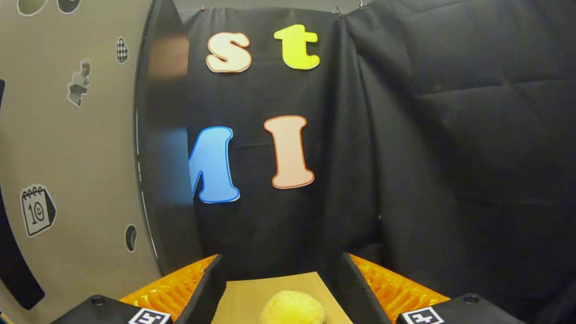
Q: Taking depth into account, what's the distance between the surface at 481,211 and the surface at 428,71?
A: About 60.5 cm, straight-line.
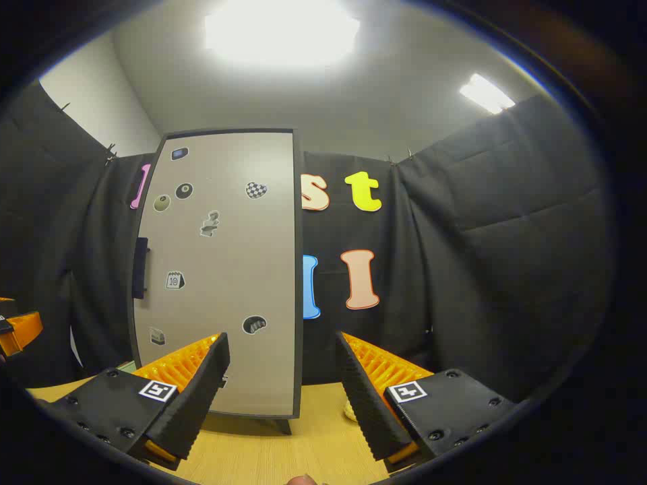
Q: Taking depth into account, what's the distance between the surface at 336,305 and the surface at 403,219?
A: About 59.1 cm, straight-line.
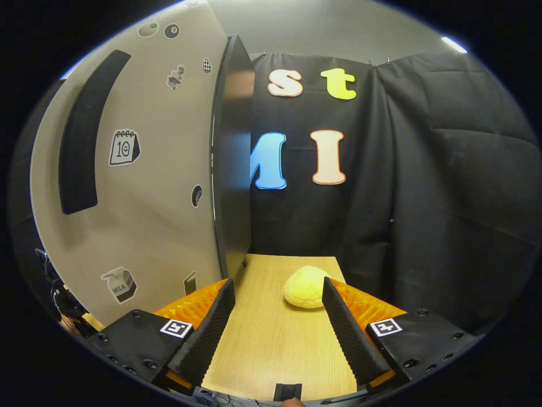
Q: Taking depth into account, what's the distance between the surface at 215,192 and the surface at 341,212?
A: About 66.3 cm, straight-line.
